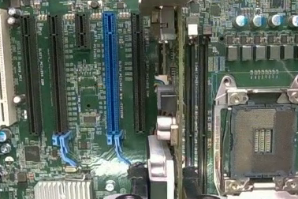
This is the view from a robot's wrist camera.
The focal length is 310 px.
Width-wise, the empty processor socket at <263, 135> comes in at 5.0 centimeters.
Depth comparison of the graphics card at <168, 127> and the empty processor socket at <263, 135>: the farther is the empty processor socket.
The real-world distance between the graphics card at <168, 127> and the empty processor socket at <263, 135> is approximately 12.9 centimeters.
